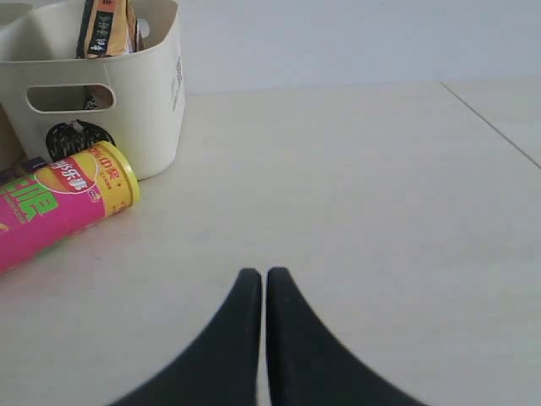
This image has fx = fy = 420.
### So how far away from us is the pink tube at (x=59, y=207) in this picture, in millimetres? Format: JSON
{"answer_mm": 355}

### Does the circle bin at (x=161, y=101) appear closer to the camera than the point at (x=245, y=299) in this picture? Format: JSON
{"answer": false}

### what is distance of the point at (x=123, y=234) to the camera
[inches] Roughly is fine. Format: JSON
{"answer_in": 16}

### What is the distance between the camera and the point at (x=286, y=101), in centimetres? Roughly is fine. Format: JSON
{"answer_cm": 63}

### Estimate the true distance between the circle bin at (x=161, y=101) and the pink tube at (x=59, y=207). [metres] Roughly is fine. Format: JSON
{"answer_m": 0.15}

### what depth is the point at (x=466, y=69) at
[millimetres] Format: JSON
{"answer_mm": 676}

